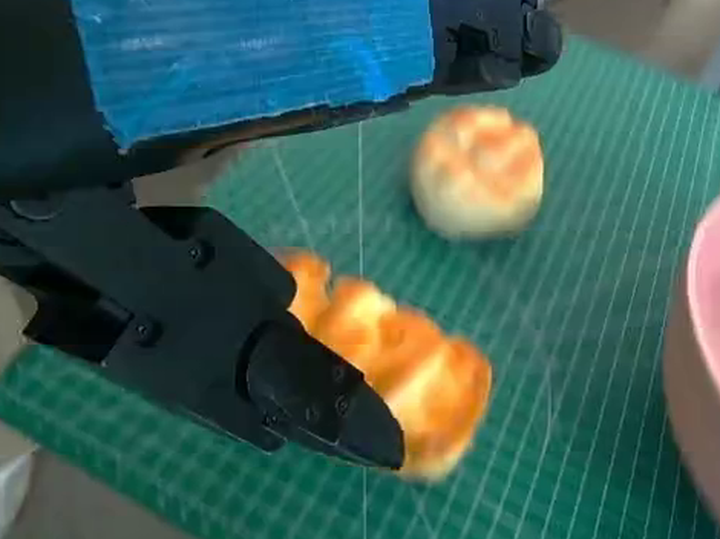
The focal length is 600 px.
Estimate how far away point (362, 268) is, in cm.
30.6
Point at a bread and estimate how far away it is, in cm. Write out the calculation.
Pixel: (478, 163)
Opposite edges: (411, 172), (543, 172)
Apparent size = 543 - 411 = 132 px
Actual size ≈ 7.1 cm
Depth = focal length · actual size / apparent size = 600 · 7.1 / 132 = 32.3 cm
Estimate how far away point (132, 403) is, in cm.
24.1
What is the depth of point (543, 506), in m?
0.25
